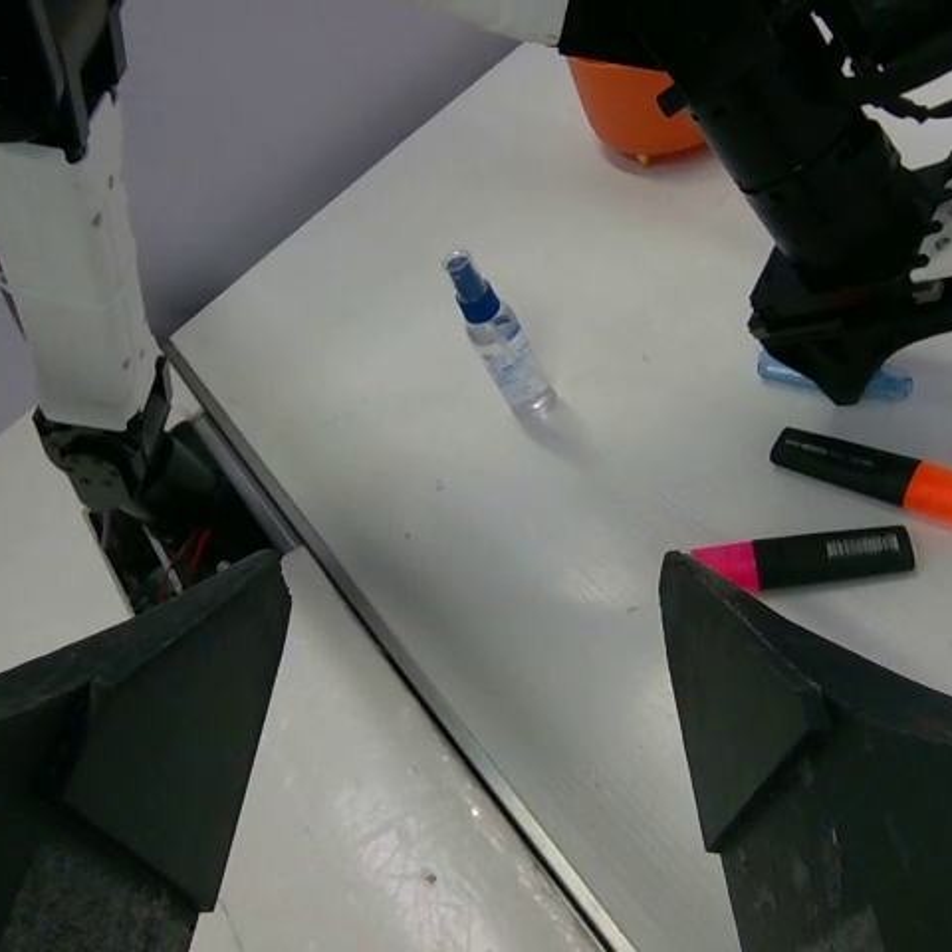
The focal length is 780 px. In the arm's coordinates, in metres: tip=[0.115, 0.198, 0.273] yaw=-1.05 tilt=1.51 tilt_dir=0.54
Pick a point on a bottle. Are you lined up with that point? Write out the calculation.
Bottle: at (500, 342)
Going straight down, the gripper lands at: (720, 836)
Offset right in the image ≈ -0.074 m
Offset up in the image ≈ 0.265 m
Image right, in the arm's axes = (cos(yaw), sin(yaw)) = (cos(-1.05), sin(-1.05)) = (0.498, -0.867)
Image up, in the arm's axes = (-sin(yaw), cos(yaw)) = (0.867, 0.498)
Move = offset right * image right + offset up * image up = -0.074 * (0.498, -0.867) + 0.265 * (0.867, 0.498) = (0.193, 0.196) m
Goal = tip + move = (0.115, 0.198) + (0.193, 0.196) = (0.308, 0.394) m
Length of the move = sqrt(0.193^2 + 0.196^2) = 0.275 m
Lined up (within 0.02 m)? 0.275 >= 0.02, so no
